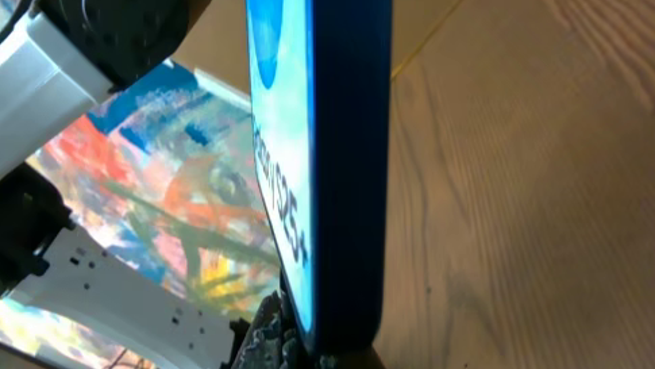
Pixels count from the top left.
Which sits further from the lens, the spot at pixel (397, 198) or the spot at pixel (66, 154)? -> The spot at pixel (66, 154).
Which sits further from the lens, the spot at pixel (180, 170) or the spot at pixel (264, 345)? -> The spot at pixel (180, 170).
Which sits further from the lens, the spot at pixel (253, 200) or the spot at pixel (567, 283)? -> The spot at pixel (253, 200).
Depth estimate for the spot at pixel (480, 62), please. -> Around 59.1 centimeters.
